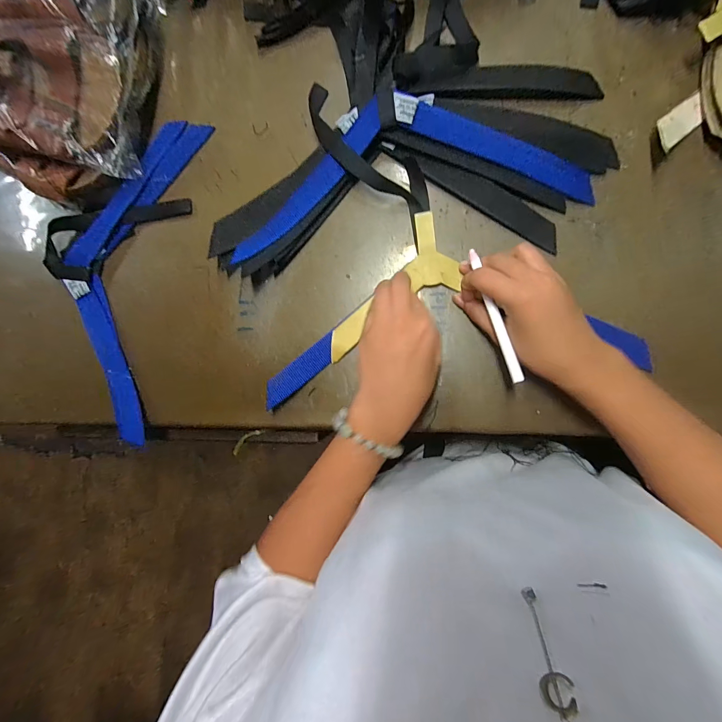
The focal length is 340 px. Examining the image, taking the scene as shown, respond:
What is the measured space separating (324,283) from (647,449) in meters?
0.31

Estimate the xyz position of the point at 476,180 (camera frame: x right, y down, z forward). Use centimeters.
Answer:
(11.3, -17.6, 33.1)

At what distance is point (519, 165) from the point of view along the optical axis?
323mm

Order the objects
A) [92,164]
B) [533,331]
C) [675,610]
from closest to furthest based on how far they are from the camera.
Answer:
[675,610] < [533,331] < [92,164]

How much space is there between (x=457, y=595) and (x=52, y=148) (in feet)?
1.78

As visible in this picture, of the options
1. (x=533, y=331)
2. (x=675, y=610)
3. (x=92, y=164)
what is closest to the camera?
(x=675, y=610)

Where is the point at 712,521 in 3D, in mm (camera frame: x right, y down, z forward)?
(248, 114, 238)

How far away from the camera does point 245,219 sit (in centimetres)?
36.5

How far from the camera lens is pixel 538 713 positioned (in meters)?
0.14

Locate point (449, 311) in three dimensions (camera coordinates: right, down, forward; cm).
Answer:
(8.7, -4.9, 33.2)

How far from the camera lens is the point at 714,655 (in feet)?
0.47

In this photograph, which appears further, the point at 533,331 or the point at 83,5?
the point at 83,5

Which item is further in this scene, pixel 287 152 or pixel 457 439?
pixel 457 439

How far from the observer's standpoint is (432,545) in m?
0.20

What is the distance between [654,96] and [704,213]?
120mm

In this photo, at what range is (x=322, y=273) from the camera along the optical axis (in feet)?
1.18

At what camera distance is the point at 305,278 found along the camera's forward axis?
361 millimetres

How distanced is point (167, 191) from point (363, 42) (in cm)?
25.9

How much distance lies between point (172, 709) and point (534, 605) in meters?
0.22

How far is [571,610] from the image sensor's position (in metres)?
0.17

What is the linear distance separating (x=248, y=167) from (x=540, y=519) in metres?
0.43

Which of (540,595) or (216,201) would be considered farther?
(216,201)

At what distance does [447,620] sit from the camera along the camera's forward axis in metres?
0.17
